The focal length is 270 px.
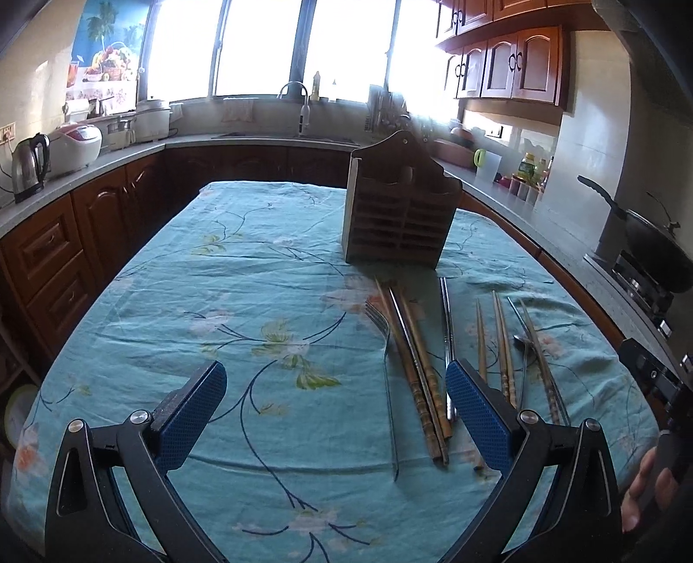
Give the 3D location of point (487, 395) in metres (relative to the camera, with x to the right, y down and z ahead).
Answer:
(0.054, 0.039, 0.076)

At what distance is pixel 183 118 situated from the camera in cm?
142.5

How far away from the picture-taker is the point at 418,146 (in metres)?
0.332

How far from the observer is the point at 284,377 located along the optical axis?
198 mm

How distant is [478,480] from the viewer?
132 mm

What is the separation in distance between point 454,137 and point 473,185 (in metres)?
0.891

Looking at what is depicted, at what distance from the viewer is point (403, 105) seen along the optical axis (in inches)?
54.22

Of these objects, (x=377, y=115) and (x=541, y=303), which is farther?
(x=377, y=115)

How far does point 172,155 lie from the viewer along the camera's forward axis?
3.686 ft

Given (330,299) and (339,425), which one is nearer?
(339,425)

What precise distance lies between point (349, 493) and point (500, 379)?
182 millimetres

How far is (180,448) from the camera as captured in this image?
2.51 inches

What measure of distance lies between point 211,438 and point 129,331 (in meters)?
0.140

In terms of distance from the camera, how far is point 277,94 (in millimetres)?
1477

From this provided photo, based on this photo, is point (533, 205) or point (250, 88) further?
point (250, 88)

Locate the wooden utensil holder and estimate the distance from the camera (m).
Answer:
(400, 208), 0.320 m

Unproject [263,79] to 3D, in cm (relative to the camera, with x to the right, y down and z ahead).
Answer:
(-51.6, -151.0, 149.6)

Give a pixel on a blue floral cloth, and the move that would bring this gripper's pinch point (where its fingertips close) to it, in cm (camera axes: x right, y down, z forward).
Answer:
[243, 277], offset (-10.4, -4.3, 16.7)

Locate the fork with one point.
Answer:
(381, 320)

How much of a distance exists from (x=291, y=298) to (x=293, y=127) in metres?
1.665
